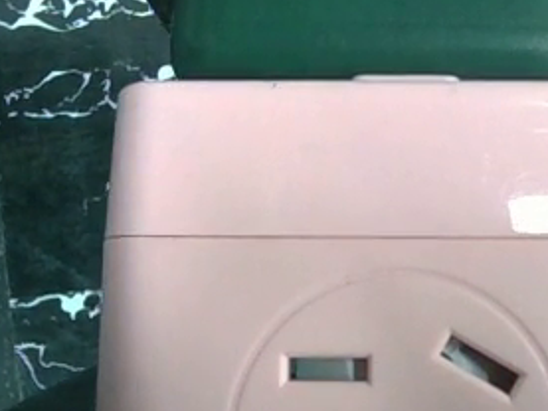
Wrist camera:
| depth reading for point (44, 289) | 361 millimeters |
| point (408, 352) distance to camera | 79 millimeters |
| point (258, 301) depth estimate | 82 millimeters |
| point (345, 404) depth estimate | 79 millimeters |
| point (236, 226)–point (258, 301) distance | 7 millimeters |
